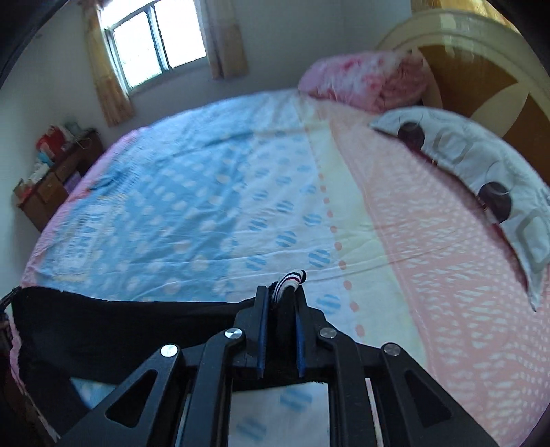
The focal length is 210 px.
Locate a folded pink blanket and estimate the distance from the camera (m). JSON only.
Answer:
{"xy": [367, 80], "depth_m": 0.558}

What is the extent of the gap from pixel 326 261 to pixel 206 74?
206.1 cm

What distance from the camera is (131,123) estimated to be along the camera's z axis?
5.422ft

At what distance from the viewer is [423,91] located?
1.910ft

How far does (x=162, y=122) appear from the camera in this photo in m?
1.013

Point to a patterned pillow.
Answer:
(481,171)

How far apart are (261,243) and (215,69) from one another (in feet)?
6.011

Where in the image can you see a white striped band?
(290, 280)

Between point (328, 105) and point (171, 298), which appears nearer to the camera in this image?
point (171, 298)

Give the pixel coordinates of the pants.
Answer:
[102,326]

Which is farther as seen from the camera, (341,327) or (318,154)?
(318,154)

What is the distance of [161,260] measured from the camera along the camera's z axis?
0.319 metres

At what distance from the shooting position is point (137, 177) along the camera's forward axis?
0.558m

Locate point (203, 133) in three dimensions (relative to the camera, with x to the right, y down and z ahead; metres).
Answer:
(-0.266, -0.378, 0.678)

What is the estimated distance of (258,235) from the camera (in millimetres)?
323

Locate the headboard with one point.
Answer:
[481,69]

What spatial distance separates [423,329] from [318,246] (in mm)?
179

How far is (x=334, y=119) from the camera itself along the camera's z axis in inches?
22.01

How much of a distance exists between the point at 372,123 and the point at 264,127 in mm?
327

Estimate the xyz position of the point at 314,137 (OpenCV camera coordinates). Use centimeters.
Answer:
(9.8, -25.5, 49.7)

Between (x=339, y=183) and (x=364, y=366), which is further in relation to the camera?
(x=339, y=183)

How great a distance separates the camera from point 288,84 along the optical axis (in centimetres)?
157.9
